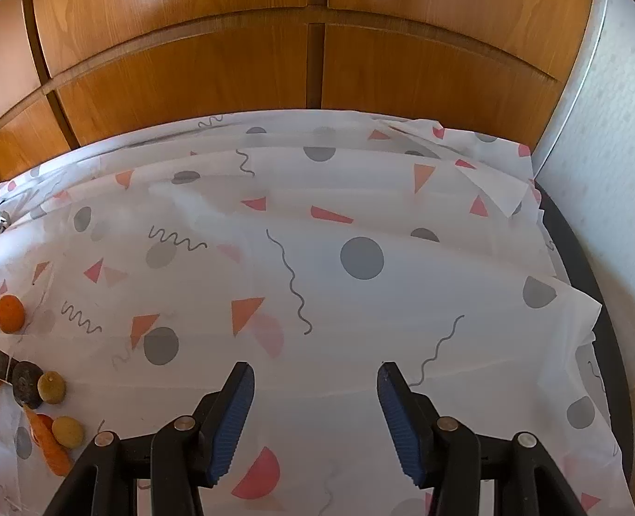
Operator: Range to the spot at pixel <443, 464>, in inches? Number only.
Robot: 2.1
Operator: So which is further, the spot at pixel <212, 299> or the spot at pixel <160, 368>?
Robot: spot at pixel <212, 299>
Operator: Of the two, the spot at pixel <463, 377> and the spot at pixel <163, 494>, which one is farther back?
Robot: spot at pixel <463, 377>
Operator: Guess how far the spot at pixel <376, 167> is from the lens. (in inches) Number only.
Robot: 10.3
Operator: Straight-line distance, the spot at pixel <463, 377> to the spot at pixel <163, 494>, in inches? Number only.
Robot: 7.6
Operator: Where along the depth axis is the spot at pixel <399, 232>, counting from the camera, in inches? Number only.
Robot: 9.8
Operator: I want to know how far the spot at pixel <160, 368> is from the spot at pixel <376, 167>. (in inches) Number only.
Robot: 9.9
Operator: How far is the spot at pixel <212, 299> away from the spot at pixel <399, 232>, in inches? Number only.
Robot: 6.6
